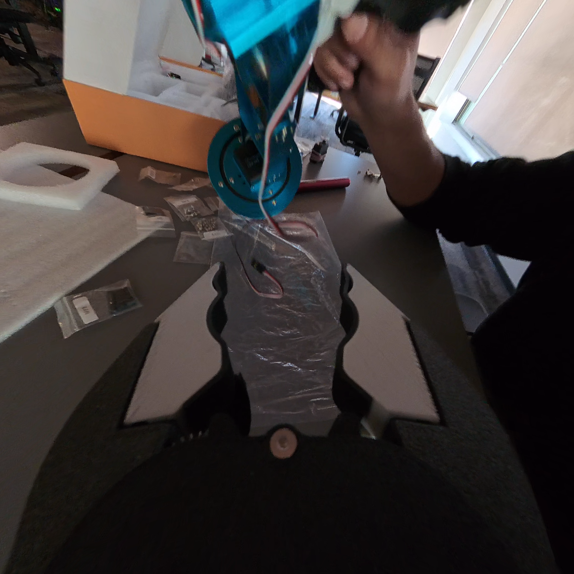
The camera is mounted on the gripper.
How far away from the viewer does the spot at (77, 364) sit?
[1] 0.10 metres
[2] 0.19 metres
[3] 0.05 metres
[4] 0.02 metres
Answer: [2]
What's the camera's distance to the spot at (428, 122)?
[1] 13.02 metres
[2] 4.28 metres
[3] 8.99 metres
[4] 6.20 metres
Answer: [2]
The spot at (174, 189) — depth?
[1] 0.37 metres
[2] 1.39 metres
[3] 0.72 metres
[4] 0.19 metres
Answer: [1]
Depth check: which is nearer the camera, the spot at (491, 146) or the spot at (163, 293)?
[1] the spot at (163, 293)
[2] the spot at (491, 146)
Answer: [1]
Is the spot at (72, 88) at less than 0.8 metres from the camera?
[1] Yes
[2] No
Answer: [1]
